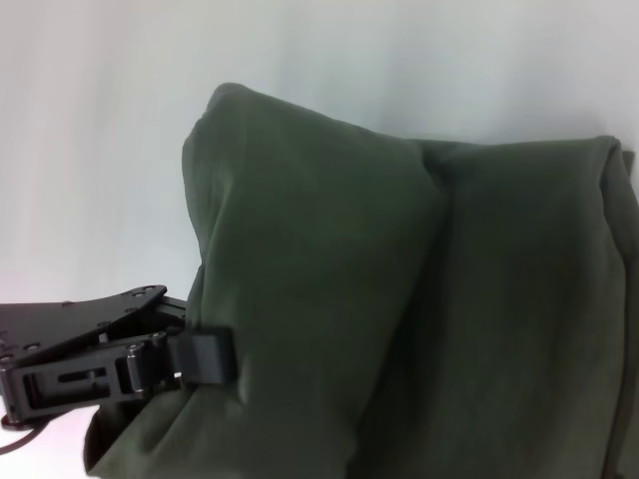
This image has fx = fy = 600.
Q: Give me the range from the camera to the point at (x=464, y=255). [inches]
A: roughly 11.6 inches
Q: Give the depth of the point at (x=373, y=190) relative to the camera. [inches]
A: roughly 10.4 inches
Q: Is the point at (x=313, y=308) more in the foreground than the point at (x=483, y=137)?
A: yes
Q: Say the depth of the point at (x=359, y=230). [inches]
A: roughly 10.0 inches
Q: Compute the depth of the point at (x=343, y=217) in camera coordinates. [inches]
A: roughly 10.0 inches
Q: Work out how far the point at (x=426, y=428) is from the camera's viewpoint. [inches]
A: roughly 11.2 inches
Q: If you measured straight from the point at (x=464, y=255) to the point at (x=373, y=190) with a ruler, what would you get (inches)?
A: roughly 2.5 inches
